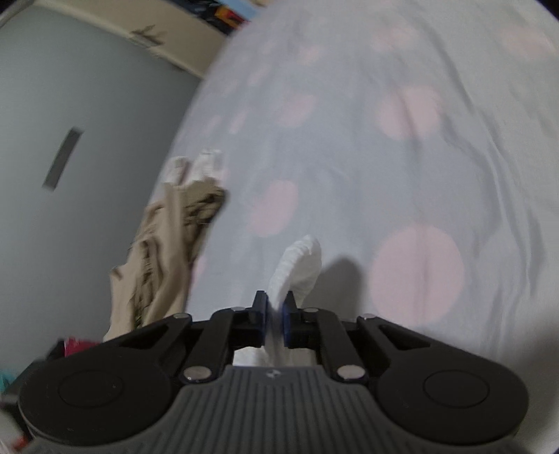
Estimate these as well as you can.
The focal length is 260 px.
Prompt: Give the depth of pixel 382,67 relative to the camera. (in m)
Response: Depth: 0.242 meters.

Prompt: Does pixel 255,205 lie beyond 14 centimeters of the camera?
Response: yes

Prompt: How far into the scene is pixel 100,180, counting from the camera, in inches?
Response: That's 51.9 inches.

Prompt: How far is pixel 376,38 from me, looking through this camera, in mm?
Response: Maybe 265 millimeters.

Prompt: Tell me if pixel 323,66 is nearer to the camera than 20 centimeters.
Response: no

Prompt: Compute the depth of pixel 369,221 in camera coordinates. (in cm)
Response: 20.4 centimeters, roughly.

